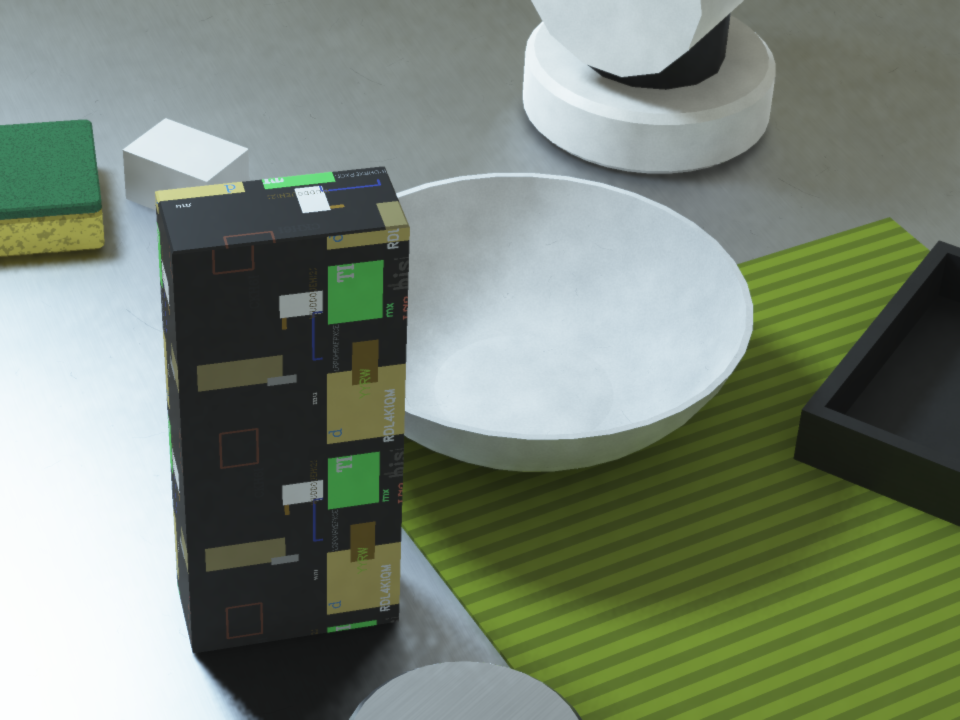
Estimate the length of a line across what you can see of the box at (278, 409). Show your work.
Real size: about 8.3 cm
Opposite edges: (168, 416), (404, 403)
Size in pixels = sqrt((404 - 168)^2 + (416 - 403)^2) = 236 px
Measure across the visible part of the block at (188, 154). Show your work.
Real size: about 5.3 cm
Opposite edges: (124, 175), (230, 142)
Size in pixels = sqrt((230 - 124)^2 + (175 - 142)^2) = 111 px
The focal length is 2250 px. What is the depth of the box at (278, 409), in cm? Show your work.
Depth = focal length * real size / size in pixels = 2250 * 8.3 / 236 = 79.1 cm
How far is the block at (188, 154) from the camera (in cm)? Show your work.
Depth = focal length * real size / size in pixels = 2250 * 5.3 / 111 = 107.4 cm
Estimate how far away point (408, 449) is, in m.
0.94
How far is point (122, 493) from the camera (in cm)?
91.9
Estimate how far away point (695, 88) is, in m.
1.12
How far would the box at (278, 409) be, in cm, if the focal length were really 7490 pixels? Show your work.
Depth = focal length * real size / size in pixels = 7490 * 8.3 / 236 = 263.4 cm
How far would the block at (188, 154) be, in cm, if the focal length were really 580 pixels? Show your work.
Depth = focal length * real size / size in pixels = 580 * 5.3 / 111 = 27.7 cm
